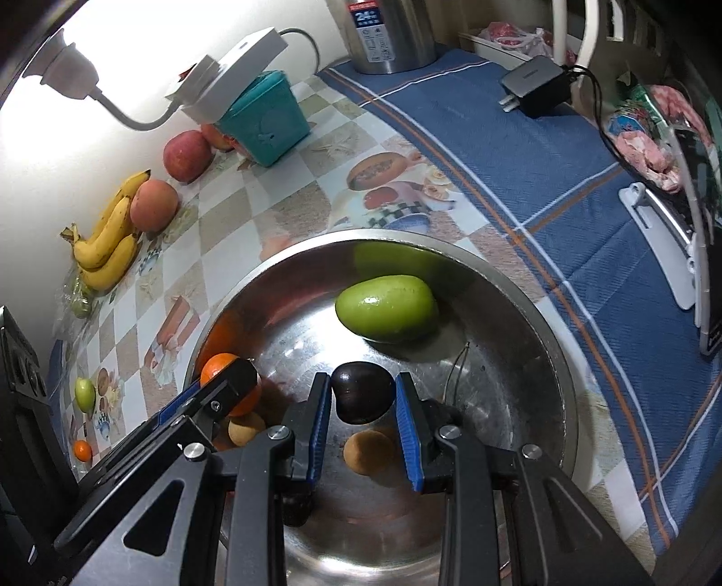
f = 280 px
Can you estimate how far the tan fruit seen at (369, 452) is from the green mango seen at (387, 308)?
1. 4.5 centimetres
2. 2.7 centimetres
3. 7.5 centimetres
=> 3
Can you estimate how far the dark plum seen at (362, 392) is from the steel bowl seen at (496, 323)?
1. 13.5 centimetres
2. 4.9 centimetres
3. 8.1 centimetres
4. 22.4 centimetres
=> 3
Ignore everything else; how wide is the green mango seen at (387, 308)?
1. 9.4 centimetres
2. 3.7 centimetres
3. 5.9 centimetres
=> 2
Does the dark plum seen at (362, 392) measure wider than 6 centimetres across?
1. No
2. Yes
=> 1
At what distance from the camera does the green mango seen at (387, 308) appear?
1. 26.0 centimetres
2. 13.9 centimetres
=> 2
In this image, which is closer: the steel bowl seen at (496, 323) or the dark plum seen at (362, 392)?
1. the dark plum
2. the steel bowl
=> 1
